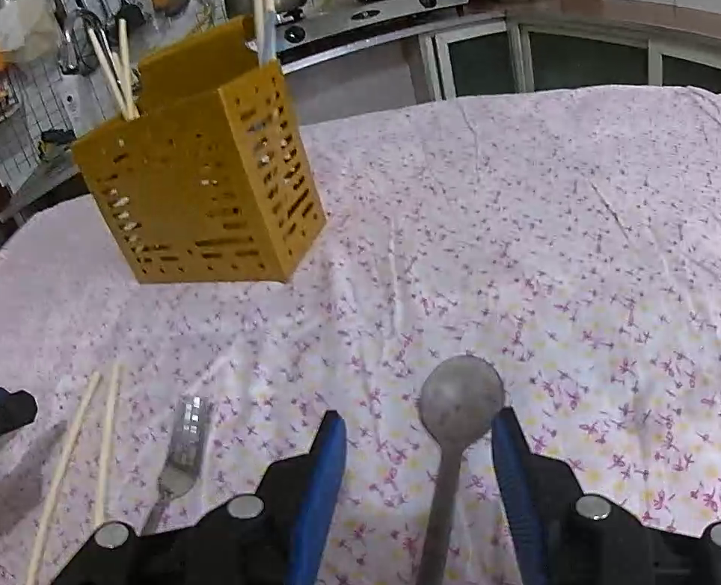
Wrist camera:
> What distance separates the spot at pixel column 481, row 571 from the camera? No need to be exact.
~13 cm
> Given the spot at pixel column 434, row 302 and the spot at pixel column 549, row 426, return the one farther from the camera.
the spot at pixel column 434, row 302
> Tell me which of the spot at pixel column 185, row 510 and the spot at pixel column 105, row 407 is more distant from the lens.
the spot at pixel column 105, row 407
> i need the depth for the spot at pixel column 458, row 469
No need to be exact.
~17 cm
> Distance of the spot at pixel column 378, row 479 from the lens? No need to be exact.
~17 cm
